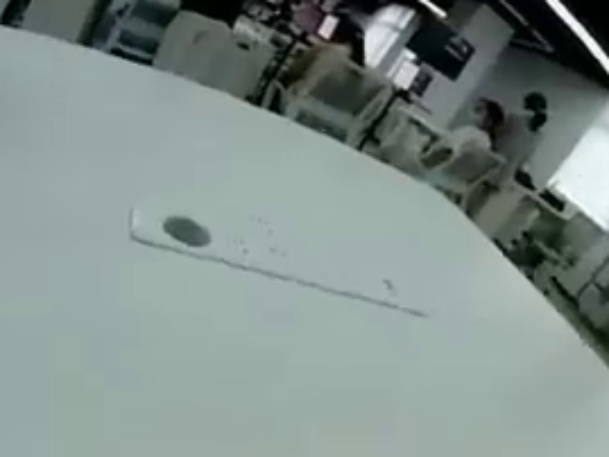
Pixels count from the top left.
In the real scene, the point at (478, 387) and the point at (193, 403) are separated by 27.1 cm, point to point.
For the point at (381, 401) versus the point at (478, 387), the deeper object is the point at (478, 387).
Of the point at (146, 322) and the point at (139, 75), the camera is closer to the point at (146, 322).
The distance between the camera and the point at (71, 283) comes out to 26.7 cm.
